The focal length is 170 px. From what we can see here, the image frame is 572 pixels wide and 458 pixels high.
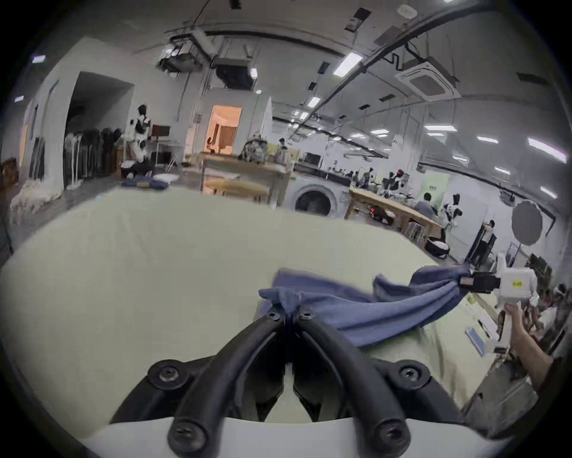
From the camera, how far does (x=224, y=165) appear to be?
1.448 metres

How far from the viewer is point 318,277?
1.544 feet

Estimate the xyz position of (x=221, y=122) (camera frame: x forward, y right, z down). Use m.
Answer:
(5.313, -2.442, -4.051)

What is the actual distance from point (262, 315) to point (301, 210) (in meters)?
1.382

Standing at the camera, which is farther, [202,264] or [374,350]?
[202,264]

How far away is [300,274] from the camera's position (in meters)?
0.455

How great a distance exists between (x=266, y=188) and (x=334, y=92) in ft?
17.663

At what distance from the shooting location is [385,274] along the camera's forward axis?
1.913 feet

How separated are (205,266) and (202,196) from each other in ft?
1.935

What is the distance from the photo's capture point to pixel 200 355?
0.644 feet

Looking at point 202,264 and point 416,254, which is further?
point 416,254

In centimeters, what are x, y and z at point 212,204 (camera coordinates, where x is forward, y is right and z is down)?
(78.5, -36.3, -12.5)

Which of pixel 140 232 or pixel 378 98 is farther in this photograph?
pixel 378 98

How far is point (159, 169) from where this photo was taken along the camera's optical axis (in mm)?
3707

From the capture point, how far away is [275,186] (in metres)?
1.705

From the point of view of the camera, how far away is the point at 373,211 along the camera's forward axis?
167.38 inches

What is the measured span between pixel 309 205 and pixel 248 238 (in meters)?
1.146

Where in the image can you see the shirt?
(356, 310)
